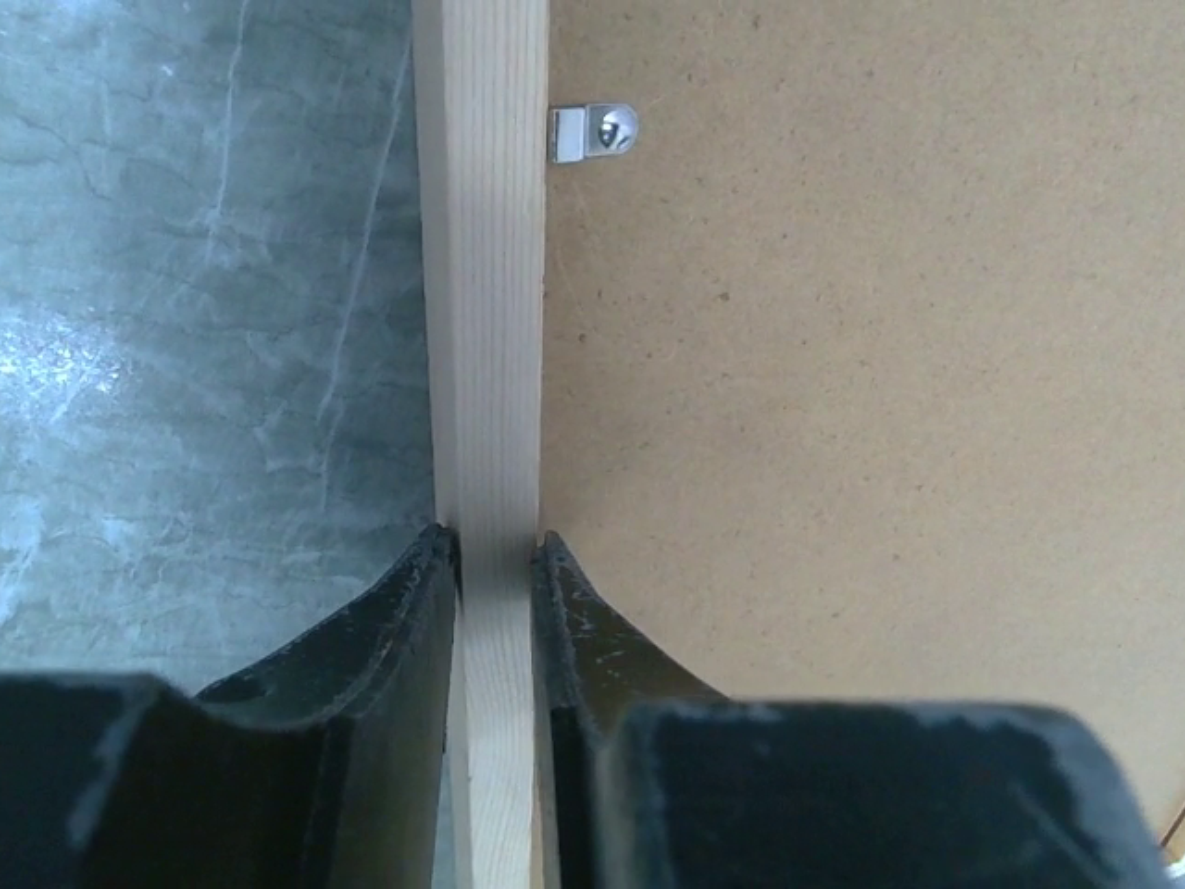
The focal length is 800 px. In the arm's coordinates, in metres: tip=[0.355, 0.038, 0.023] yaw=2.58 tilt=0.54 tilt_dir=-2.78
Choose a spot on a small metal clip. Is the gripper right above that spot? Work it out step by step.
Small metal clip: pixel (593, 130)
Where the gripper would land: (496, 543)
Offset right in the image ≈ 0.016 m
Offset up in the image ≈ 0.072 m
Image right, in the arm's axes = (cos(yaw), sin(yaw)) = (cos(2.58), sin(2.58)) = (-0.846, 0.533)
Image up, in the arm's axes = (-sin(yaw), cos(yaw)) = (-0.533, -0.846)
Move = offset right × image right + offset up × image up = 0.016 × (-0.846, 0.533) + 0.072 × (-0.533, -0.846) = (-0.052, -0.052) m
Goal = tip + move = (0.355, 0.038) + (-0.052, -0.052) = (0.303, -0.014) m
Length of the move = √((-0.052)² + (-0.052)²) = 0.074 m
Lined up (within 0.02 m)? 0.074 ≥ 0.02, so no
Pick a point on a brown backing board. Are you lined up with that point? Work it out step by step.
Brown backing board: pixel (932, 306)
Where the gripper would land: (496, 543)
Offset right in the image ≈ 0.093 m
Offset up in the image ≈ 0.037 m
Image right, in the arm's axes = (cos(yaw), sin(yaw)) = (cos(2.58), sin(2.58)) = (-0.846, 0.533)
Image up, in the arm's axes = (-sin(yaw), cos(yaw)) = (-0.533, -0.846)
Move = offset right × image right + offset up × image up = 0.093 × (-0.846, 0.533) + 0.037 × (-0.533, -0.846) = (-0.098, 0.018) m
Goal = tip + move = (0.355, 0.038) + (-0.098, 0.018) = (0.257, 0.056) m
Length of the move = √((-0.098)² + 0.018²) = 0.100 m
Lined up (within 0.02 m)? 0.100 ≥ 0.02, so no
